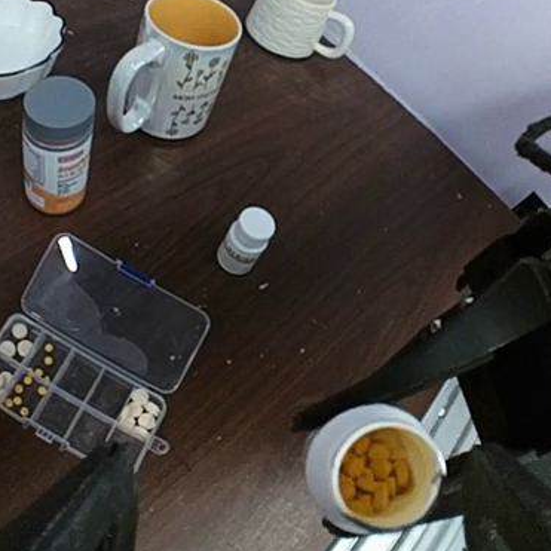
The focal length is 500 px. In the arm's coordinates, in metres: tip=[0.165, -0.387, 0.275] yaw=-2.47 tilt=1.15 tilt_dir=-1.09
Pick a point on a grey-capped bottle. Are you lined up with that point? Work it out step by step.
Grey-capped bottle: at (57, 146)
Spot straight below the gripper: (300, 474)
Gap right in the picture ≈ -0.112 m
Gap up in the picture ≈ 0.216 m
Picture right, in the arm's axes = (cos(yaw), sin(yaw)) = (cos(-2.47), sin(-2.47)) = (-0.783, -0.622)
Picture up, in the arm's axes = (-sin(yaw), cos(yaw)) = (0.622, -0.783)
Move = gap right × picture right + gap up × picture up = -0.112 × (-0.783, -0.622) + 0.216 × (0.622, -0.783) = (0.222, -0.099) m
Goal = tip + move = (0.165, -0.387) + (0.222, -0.099) = (0.387, -0.486) m
Length of the move = √(0.222² + (-0.099)²) = 0.243 m
Lined up (within 0.02 m)? 0.243 ≥ 0.02, so no
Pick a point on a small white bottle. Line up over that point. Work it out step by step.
Small white bottle: at (247, 242)
Spot straight below the gripper: (300, 474)
Gap right in the picture ≈ 0.042 m (as if seen from straight overhead; perspective puts the point's pixel left of the landing spot)
Gap up in the picture ≈ 0.210 m
Picture right, in the arm's axes = (cos(yaw), sin(yaw)) = (cos(-2.47), sin(-2.47)) = (-0.783, -0.622)
Picture up, in the arm's axes = (-sin(yaw), cos(yaw)) = (0.622, -0.783)
Move = gap right × picture right + gap up × picture up = 0.042 × (-0.783, -0.622) + 0.210 × (0.622, -0.783) = (0.098, -0.191) m
Goal = tip + move = (0.165, -0.387) + (0.098, -0.191) = (0.263, -0.578) m
Length of the move = √(0.098² + (-0.191)²) = 0.215 m
Lined up already (within 0.02 m)? 0.215 ≥ 0.02, so no
